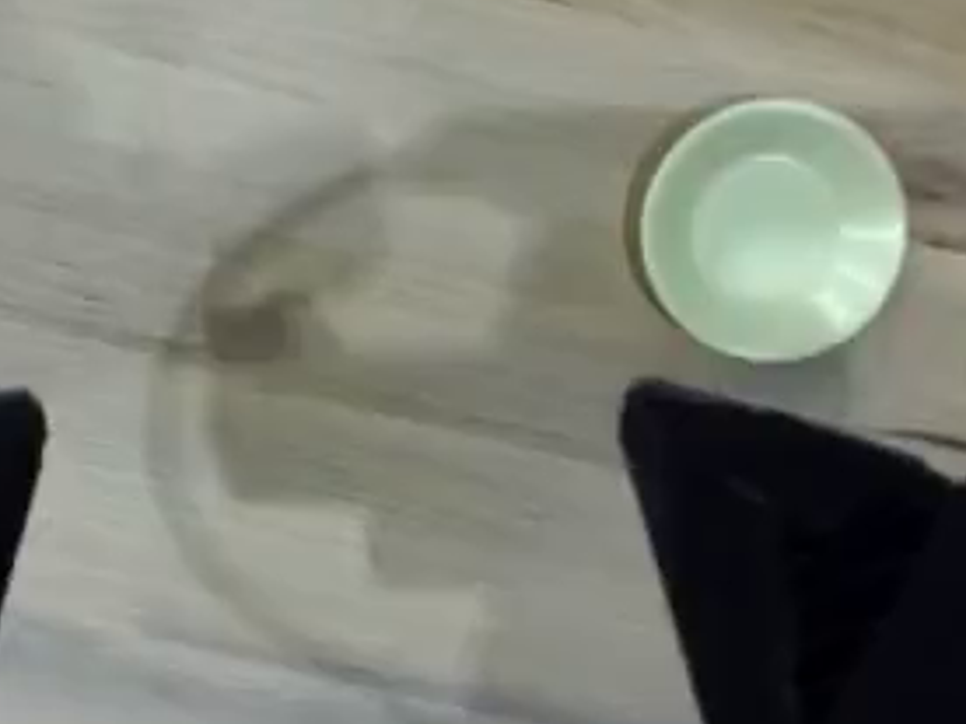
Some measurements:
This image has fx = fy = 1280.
Q: What's the pale yellow plate's width (meters)?
A: 0.084
Q: what is distance of the pale yellow plate to the camera
Give it in meters.
A: 0.391
